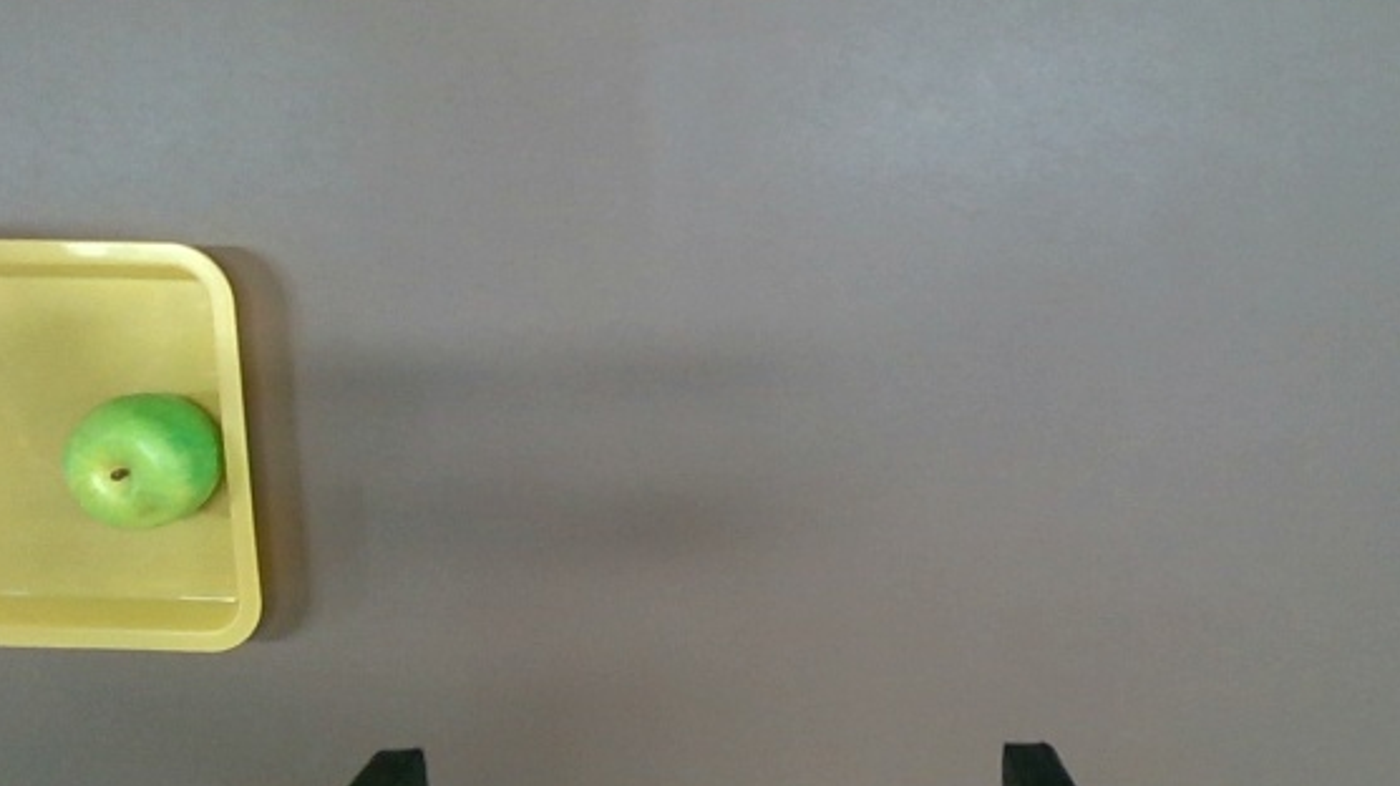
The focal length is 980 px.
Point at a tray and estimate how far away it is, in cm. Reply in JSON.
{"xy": [79, 323], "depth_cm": 61.4}
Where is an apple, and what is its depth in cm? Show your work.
Location: (147, 454)
Edges: (142, 394), (142, 527)
Size in the image = 527 − 394 = 133 px
Physical size ≈ 8.0 cm
Distance = focal length × physical size ÷ size in the image = 980 × 8.0 ÷ 133 = 58.9 cm
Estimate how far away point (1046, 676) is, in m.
0.646
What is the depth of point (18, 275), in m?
0.608
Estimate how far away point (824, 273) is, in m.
0.599
